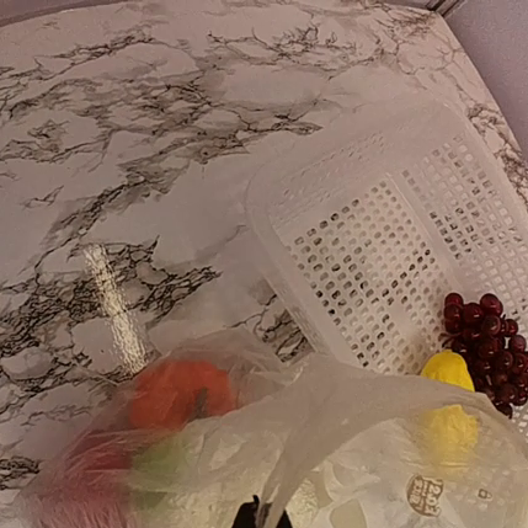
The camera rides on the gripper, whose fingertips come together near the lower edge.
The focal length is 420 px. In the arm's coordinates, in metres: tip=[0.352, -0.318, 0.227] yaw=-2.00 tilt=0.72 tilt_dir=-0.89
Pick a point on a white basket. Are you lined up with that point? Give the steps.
White basket: pixel (389, 212)
Spot straight below the gripper: (156, 432)
Gap right in the image ~ 0.225 m
Gap up in the image ~ 0.206 m
Image right, in the arm's axes = (cos(yaw), sin(yaw)) = (cos(-2.00), sin(-2.00)) = (-0.416, -0.909)
Image up, in the arm's axes = (-sin(yaw), cos(yaw)) = (0.909, -0.416)
Move = gap right * image right + gap up * image up = 0.225 * (-0.416, -0.909) + 0.206 * (0.909, -0.416) = (0.094, -0.290) m
Goal = tip + move = (0.352, -0.318) + (0.094, -0.290) = (0.446, -0.608) m
Distance to move = sqrt(0.094**2 + (-0.290)**2) = 0.305 m
Lined up (within 0.02 m)? 0.305 >= 0.02, so no
